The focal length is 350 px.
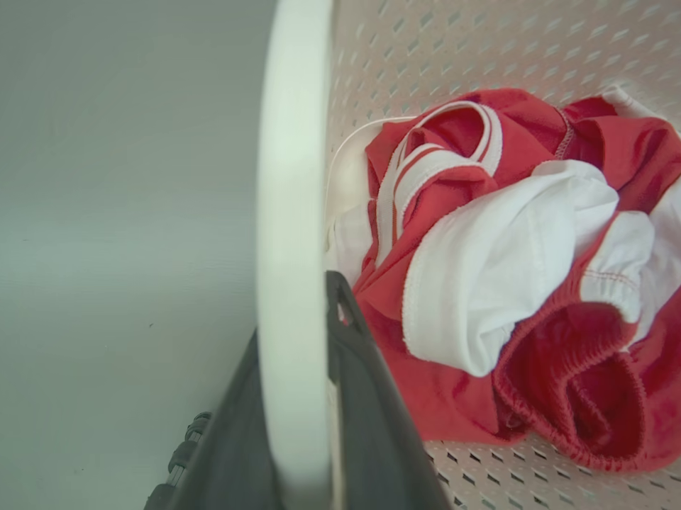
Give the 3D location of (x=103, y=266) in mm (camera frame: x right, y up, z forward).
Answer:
(-214, -10, 295)

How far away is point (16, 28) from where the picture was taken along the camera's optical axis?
0.295m

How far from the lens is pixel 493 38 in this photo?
182mm

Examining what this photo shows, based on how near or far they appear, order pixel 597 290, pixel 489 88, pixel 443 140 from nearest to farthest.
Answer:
pixel 597 290, pixel 443 140, pixel 489 88

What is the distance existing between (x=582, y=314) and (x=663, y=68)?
16.3cm

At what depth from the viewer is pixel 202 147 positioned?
0.308 meters

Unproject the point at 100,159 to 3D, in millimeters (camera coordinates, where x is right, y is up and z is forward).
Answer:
(-218, 88, 298)

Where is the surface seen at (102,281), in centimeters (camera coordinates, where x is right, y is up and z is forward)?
(-21.6, -2.4, 29.4)

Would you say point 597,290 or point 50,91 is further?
point 50,91

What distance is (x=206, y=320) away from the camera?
0.307 meters

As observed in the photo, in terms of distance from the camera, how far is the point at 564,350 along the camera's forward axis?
15.3cm

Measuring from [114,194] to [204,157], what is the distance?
0.090 m

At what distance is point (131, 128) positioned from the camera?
0.303 metres

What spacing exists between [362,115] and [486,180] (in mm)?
78

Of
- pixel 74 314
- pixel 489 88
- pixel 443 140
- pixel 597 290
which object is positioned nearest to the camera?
pixel 597 290

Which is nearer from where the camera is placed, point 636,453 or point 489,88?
point 636,453

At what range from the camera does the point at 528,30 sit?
0.184 meters

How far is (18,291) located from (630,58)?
1.599ft

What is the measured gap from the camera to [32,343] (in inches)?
11.20

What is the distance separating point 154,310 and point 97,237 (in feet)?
0.278

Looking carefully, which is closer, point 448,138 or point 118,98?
point 448,138

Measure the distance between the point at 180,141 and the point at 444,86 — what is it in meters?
0.231

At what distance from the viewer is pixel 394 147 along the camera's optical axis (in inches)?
7.27
